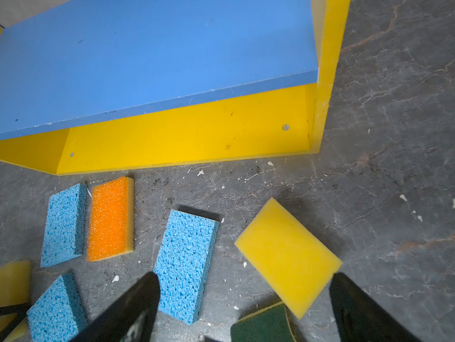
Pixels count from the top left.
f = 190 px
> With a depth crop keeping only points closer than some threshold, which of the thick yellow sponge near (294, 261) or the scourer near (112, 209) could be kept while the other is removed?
the thick yellow sponge
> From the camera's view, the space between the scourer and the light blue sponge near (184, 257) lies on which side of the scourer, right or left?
right
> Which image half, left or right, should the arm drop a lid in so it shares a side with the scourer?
left
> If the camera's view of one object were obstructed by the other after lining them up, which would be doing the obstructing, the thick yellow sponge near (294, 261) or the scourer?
the thick yellow sponge
